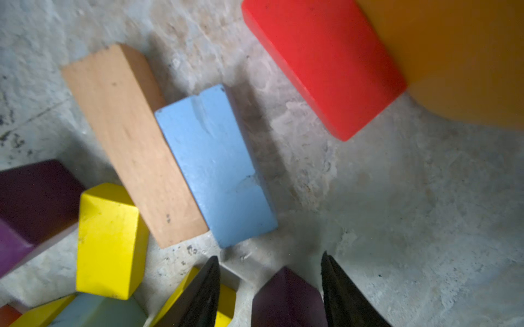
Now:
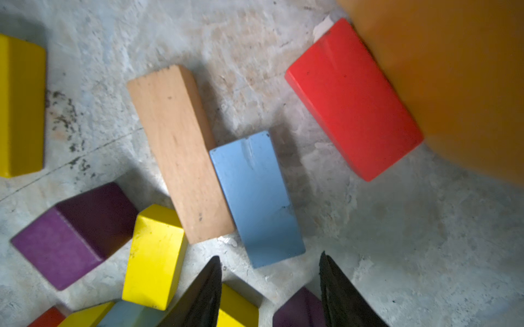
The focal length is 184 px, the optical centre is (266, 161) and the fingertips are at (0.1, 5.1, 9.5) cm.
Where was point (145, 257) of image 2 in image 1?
[96, 241]
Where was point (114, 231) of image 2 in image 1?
[51, 213]
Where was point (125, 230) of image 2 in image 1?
[67, 212]
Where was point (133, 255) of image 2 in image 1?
[82, 240]
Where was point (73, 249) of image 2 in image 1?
out of view
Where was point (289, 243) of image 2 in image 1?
[260, 217]
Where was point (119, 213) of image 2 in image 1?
[60, 193]
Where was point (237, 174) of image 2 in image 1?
[189, 139]
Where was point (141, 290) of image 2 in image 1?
[98, 279]
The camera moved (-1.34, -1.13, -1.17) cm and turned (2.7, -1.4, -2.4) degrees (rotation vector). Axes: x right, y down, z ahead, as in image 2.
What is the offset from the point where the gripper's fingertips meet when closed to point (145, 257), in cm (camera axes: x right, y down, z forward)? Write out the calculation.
In image 1: (96, 241)
Lens distortion: small
Corrected for the turn = (96, 241) rotated by (-2.7, 1.4, 2.4) degrees = (97, 242)
Parallax in x = 97 - 145 = -48 px
Pixels from centre = 97 - 266 = -169 px
Depth = (focal length · move right - pixels from centre · move ahead) / parallax = (184 · (-1.34) - (-169) · (-1.17)) / (-48) = (-246.56 - 197.73) / (-48) = -444.29 / (-48) = 9.3 cm
Right of the camera ≈ -6.1 cm
Down from the camera ≈ 4.5 cm
From the fingertips = (right, down, depth) - fingertips = (-6.1, 4.5, 9.3) - (0.1, 5.1, 9.5) = (-6.2, -0.6, -0.2) cm
Would closing now pinch that exact spot? no
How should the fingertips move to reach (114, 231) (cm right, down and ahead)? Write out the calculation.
In image 1: (51, 213)
Lens distortion: small
Corrected for the turn = (51, 213) rotated by (-2.7, 1.4, 2.4) degrees = (57, 212)
Parallax in x = 57 - 114 = -57 px
Pixels from centre = 57 - 266 = -209 px
Depth = (focal length · move right - pixels from centre · move ahead) / parallax = (184 · (-1.34) - (-209) · (-1.17)) / (-57) = (-246.56 - 244.53) / (-57) = -491.09 / (-57) = 8.6 cm
Right of the camera ≈ -7.2 cm
Down from the camera ≈ 3.1 cm
From the fingertips = (right, down, depth) - fingertips = (-7.2, 3.1, 8.6) - (0.1, 5.1, 9.5) = (-7.3, -2.0, -0.9) cm
Would closing now pinch that exact spot? no
